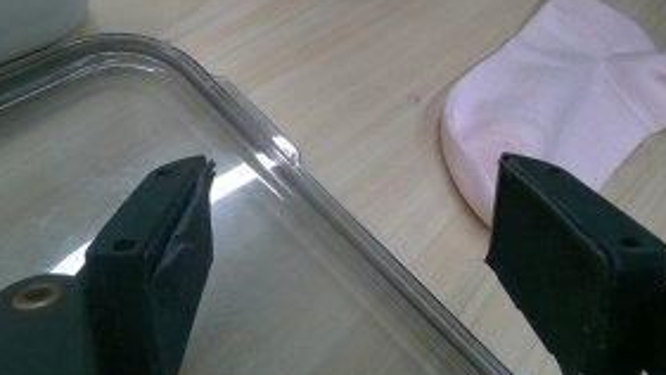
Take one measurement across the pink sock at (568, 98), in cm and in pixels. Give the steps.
True span ~ 7.7 cm
Endpoints: (519, 34), (618, 164)
Span in pixels = sqrt((618 - 519)**2 + (164 - 34)**2) = 163 px
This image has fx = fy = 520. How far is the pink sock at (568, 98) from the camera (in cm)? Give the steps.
Distance from the camera = focal length * true span / span in pixels = 520 * 7.7 / 163 = 24.6 cm
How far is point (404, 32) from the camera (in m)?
0.23
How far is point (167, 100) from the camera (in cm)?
17.1
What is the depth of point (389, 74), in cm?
21.3
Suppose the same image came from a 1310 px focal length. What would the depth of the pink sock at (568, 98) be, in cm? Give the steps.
Distance from the camera = focal length * true span / span in pixels = 1310 * 7.7 / 163 = 61.9 cm
